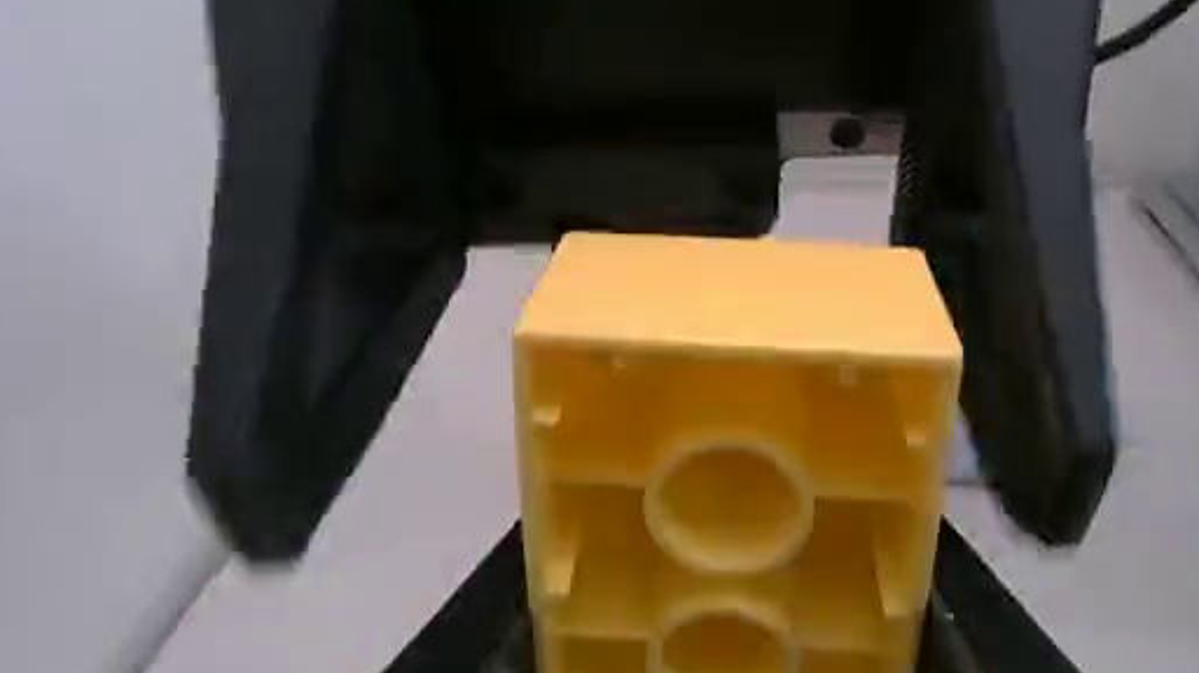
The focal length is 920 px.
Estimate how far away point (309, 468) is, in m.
0.09
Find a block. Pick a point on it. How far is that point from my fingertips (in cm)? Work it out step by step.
Where the fingertips would meet: pixel (725, 555), depth ~ 9.5 cm
Block: pixel (735, 403), depth ~ 7.0 cm
Ahead = object depth - fingertip depth = 7.0 - 9.5 = -2.5 cm
Right of the fingertips ~ 0.1 cm
Down from the fingertips ~ -2.1 cm
Distance = sqrt(ahead**2 + right**2 + down**2) = sqrt((-2.5)**2 + 0.1**2 + (-2.1)**2) = 3.3 cm
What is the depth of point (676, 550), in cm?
7.1
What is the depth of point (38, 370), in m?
0.43
